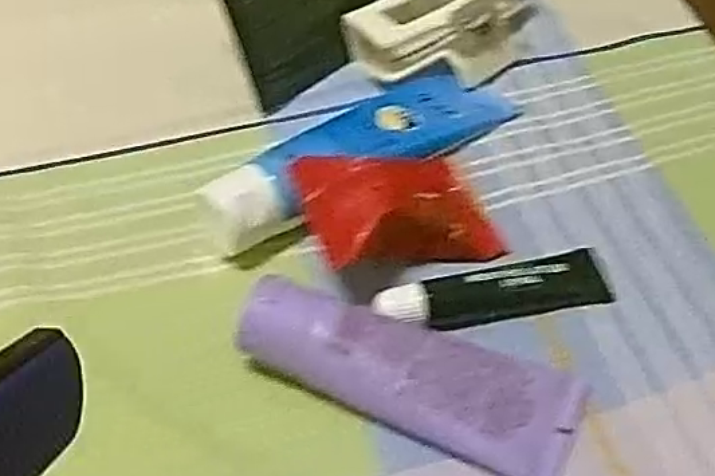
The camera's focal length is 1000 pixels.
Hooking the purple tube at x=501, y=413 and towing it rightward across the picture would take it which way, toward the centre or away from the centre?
Away from the centre
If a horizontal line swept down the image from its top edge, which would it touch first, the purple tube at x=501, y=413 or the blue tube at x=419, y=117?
The blue tube
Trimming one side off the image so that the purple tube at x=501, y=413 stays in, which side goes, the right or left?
Left
